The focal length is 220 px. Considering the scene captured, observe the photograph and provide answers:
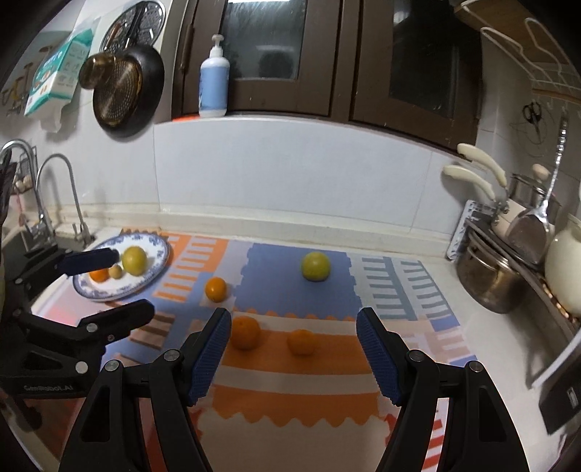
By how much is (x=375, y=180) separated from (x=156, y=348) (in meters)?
0.462

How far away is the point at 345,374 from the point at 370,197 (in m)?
0.337

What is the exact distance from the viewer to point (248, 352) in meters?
0.240

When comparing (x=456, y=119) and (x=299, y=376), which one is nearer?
(x=299, y=376)

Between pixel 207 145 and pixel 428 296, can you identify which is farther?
pixel 207 145

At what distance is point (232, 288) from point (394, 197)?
361 mm

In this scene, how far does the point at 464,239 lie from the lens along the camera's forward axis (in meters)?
0.413

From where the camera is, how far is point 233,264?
1.251 feet

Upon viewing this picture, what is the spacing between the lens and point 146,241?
39.9 centimetres

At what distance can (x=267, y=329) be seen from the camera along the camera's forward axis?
275mm

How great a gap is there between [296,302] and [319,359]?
99mm

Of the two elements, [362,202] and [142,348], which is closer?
[142,348]

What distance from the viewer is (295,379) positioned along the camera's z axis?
216 millimetres

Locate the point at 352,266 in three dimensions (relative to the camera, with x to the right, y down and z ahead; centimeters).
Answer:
(10.9, 3.2, 41.0)

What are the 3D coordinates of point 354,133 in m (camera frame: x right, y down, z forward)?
(0.111, -0.215, 0.363)

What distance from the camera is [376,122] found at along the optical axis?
1.318 feet

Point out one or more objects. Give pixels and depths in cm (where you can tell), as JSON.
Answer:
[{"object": "yellow-green fruit", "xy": [315, 266], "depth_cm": 34.9}, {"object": "pan", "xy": [124, 94]}, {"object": "soap bottle", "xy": [214, 84], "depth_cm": 32.0}, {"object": "blue-patterned plate", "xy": [162, 251], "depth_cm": 37.4}, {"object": "patterned foam mat", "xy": [291, 385], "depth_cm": 21.0}]

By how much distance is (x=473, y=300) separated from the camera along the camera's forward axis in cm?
34.7
